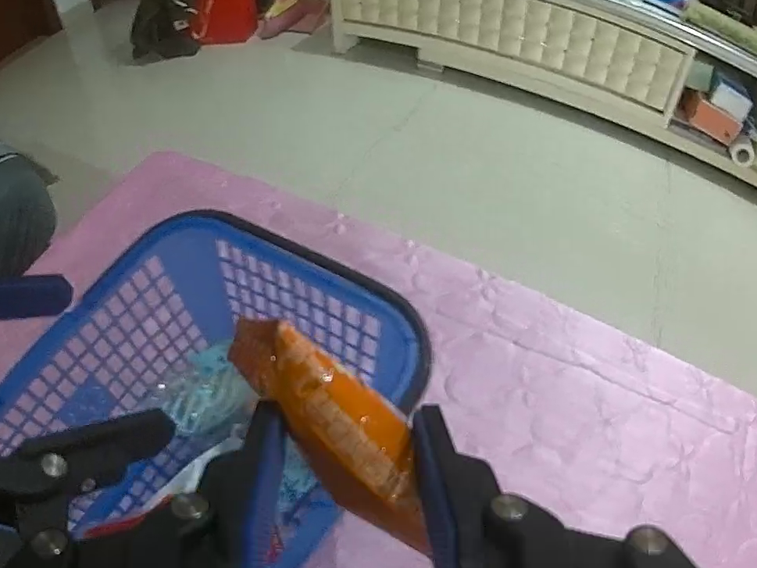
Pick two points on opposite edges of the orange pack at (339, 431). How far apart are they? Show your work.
True size ~ 2.2 cm
Opposite edges: (305, 457), (384, 399)
Size in the image = sqrt((384 - 305)**2 + (457 - 399)**2) = 98 px
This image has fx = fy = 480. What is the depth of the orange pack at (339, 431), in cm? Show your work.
Depth = focal length * true size / size in the image = 480 * 2.2 / 98 = 10.8 cm
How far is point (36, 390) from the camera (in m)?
0.215
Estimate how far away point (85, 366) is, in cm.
24.2
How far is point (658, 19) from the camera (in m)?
0.894
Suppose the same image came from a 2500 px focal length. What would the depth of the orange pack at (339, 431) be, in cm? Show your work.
Depth = focal length * true size / size in the image = 2500 * 2.2 / 98 = 56.1 cm
